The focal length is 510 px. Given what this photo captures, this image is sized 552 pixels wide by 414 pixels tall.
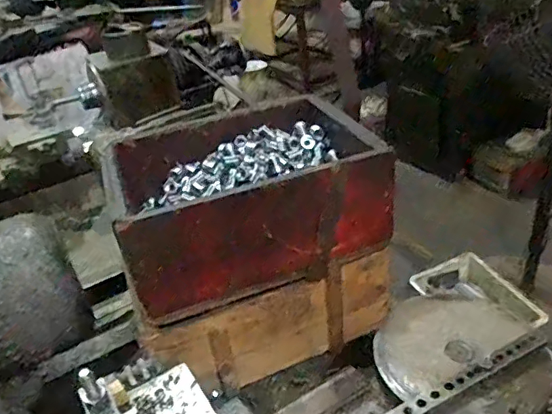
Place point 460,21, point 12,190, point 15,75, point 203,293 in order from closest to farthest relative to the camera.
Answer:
1. point 203,293
2. point 12,190
3. point 460,21
4. point 15,75

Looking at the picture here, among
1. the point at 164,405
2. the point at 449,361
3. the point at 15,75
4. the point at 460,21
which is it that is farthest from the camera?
the point at 15,75

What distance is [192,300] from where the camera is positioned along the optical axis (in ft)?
2.09

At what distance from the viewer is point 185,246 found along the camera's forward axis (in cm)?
60.2

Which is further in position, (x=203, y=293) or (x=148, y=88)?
(x=148, y=88)

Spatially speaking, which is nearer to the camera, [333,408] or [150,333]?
[333,408]

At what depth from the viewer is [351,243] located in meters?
0.68

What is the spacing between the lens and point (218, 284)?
25.33 inches

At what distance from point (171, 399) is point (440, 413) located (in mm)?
272

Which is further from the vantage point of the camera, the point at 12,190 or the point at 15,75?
the point at 15,75

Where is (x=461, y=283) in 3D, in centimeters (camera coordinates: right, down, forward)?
(30.7, 12.6, 84.9)

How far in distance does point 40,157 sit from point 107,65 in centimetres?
28.5

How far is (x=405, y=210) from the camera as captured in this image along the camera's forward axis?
2.19 metres

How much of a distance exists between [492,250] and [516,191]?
0.41m

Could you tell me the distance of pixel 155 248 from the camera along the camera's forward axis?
58.7 centimetres

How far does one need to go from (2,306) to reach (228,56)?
3.215 feet

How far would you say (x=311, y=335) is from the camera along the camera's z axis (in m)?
0.75

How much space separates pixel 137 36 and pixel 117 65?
8.7cm

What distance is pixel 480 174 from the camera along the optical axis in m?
2.44

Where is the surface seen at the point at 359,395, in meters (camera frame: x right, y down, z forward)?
(0.096, 0.216, 0.588)

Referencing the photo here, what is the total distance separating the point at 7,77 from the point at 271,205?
246.9 centimetres

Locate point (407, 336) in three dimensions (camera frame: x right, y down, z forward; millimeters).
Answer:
(157, 155, 612)

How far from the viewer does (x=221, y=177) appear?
0.75 metres
